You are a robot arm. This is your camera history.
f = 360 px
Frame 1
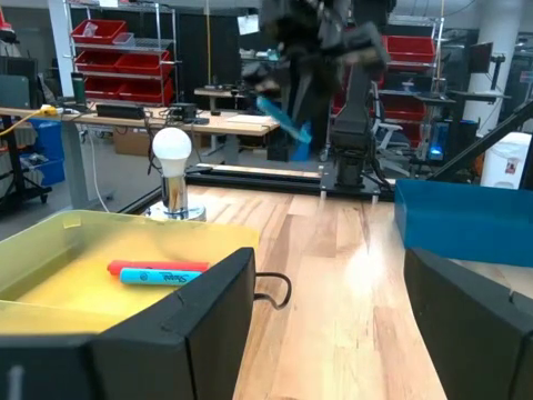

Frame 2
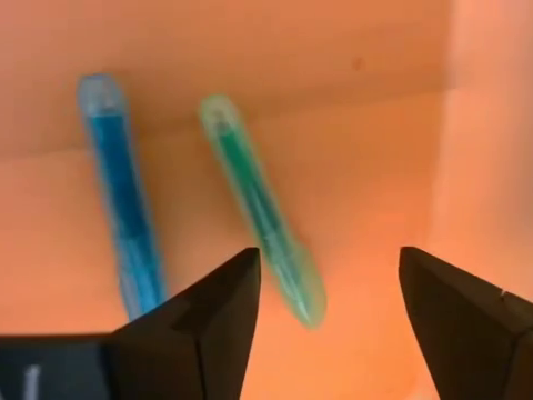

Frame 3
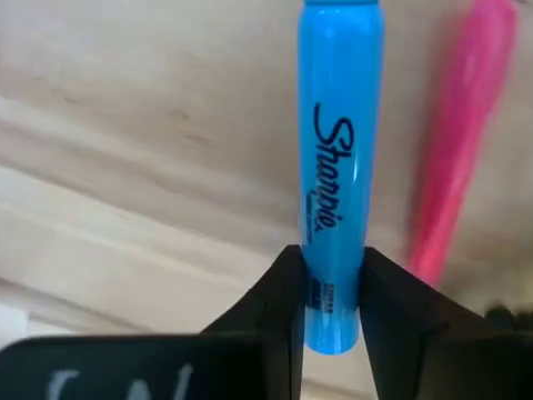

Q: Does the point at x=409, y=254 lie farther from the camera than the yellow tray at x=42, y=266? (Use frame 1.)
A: no
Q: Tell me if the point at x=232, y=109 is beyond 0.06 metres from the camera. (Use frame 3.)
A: yes
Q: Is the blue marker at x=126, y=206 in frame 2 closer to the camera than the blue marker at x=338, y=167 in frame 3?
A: no
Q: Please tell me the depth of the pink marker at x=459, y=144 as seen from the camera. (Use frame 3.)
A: roughly 0.09 metres
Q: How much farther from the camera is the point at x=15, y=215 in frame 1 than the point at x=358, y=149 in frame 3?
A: 2.80 metres
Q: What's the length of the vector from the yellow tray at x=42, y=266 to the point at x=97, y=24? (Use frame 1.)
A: roughly 5.13 metres
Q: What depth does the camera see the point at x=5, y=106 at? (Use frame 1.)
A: roughly 2.34 metres
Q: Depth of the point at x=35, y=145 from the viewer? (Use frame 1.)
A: roughly 3.18 metres
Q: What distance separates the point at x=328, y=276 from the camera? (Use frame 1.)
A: roughly 0.46 metres
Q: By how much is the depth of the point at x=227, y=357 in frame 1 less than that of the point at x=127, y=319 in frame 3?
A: 0.07 metres
